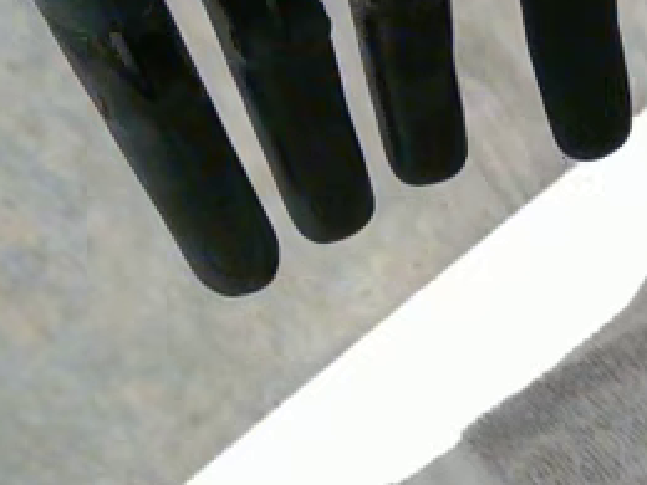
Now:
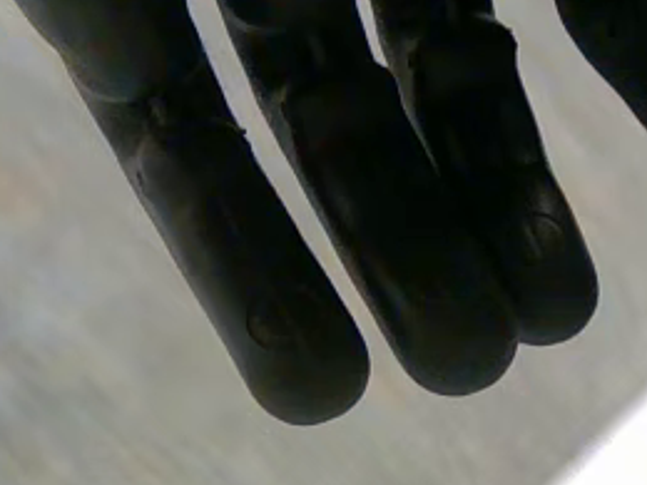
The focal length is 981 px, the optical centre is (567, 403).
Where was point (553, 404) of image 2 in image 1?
[234, 352]
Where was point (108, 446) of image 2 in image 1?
out of view
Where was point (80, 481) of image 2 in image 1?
out of view
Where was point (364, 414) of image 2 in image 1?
out of view
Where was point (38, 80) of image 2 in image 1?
out of view
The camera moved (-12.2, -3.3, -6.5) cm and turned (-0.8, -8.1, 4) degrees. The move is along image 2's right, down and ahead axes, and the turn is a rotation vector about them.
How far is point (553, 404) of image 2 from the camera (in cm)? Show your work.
In image 1: (234, 352)
Lens distortion: small
With the camera's turn undone = (234, 352) rotated by (0.8, 8.1, -4) degrees = (379, 358)
Parallax in x = 379 - 553 = -174 px
Pixels from centre = 379 - 567 = -188 px
Depth = (focal length × move right - pixels from centre × move ahead) / parallax = (981 × (-12.2) - (-188) × (-6.5)) / (-174) = (-11968.2 - 1222) / (-174) = -13190.2 / (-174) = 75.8 cm
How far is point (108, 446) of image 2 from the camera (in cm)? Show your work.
In image 1: out of view, so can't triangulate
Depth by eye ≈ 67.1 cm
